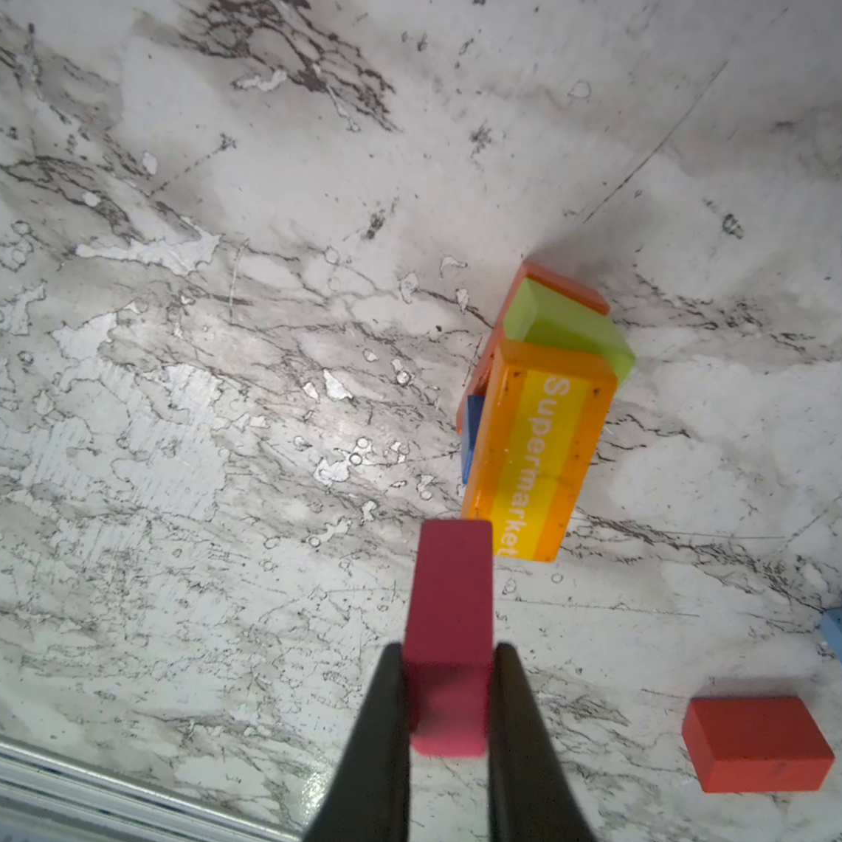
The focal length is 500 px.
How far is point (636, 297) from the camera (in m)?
0.170
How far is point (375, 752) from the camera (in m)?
0.067
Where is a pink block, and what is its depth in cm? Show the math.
Pixel: (451, 599)
Edges: (405, 638), (492, 638)
Span in pixels = 492 - 405 = 87 px
Actual span ~ 1.5 cm
Distance from the camera = focal length * actual span / span in pixels = 500 * 1.5 / 87 = 8.6 cm
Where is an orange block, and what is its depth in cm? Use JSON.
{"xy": [550, 387], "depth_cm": 11.8}
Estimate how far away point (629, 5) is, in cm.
13.5
